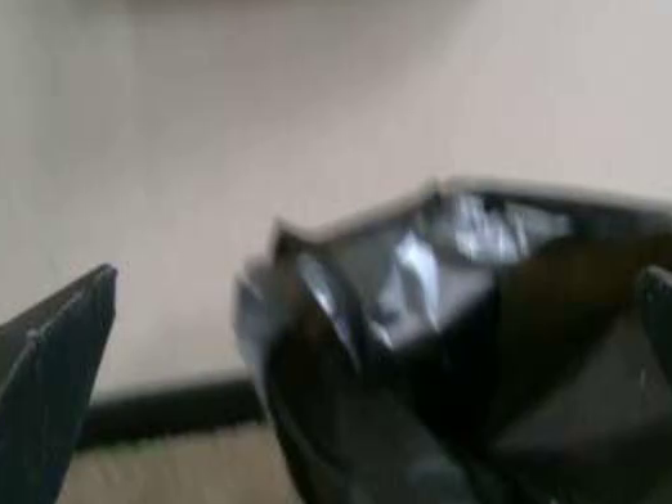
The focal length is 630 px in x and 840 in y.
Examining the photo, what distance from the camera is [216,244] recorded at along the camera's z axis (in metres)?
0.55

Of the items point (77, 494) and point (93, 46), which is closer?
point (93, 46)

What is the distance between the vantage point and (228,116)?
1.623ft

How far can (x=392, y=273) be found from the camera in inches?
10.80

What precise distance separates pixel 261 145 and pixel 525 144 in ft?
0.85

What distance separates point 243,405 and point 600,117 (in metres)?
0.41

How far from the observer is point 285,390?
0.30m

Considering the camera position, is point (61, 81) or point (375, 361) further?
point (61, 81)

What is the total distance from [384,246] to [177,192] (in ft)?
0.92

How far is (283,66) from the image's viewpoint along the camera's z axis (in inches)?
19.33

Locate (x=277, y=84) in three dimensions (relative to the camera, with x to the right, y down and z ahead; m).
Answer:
(-0.047, -0.099, 0.496)

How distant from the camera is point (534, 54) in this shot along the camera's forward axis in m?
0.56

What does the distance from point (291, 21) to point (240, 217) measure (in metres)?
0.14

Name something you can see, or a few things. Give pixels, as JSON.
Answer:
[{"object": "bag", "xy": [471, 450]}]

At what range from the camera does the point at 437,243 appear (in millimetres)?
274

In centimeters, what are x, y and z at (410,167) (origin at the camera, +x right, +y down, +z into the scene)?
(6.7, -5.8, 57.8)

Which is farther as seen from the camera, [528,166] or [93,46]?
[528,166]

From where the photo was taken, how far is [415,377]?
0.909ft
